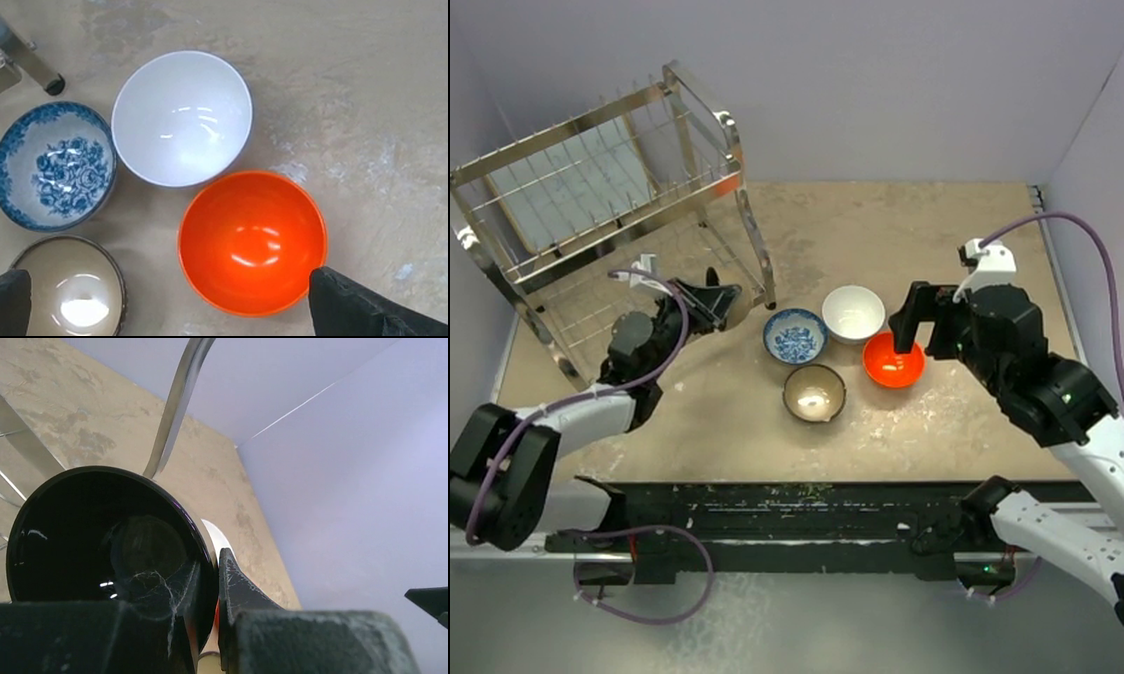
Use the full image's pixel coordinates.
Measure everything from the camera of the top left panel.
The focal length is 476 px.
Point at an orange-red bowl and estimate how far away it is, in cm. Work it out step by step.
Position in the image: (251, 242)
Opposite edges: (214, 307), (288, 178)
Apparent size = sqrt((288 - 214)**2 + (307 - 178)**2) = 149 px
True size ~ 11.3 cm
Depth = focal length * true size / apparent size = 476 * 11.3 / 149 = 36.1 cm
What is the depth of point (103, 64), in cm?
48.7
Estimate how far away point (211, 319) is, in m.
0.413
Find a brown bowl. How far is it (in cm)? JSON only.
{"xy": [67, 303], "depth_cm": 43.8}
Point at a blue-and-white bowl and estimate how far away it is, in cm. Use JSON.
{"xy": [53, 163], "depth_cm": 46.2}
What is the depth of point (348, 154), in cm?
41.3
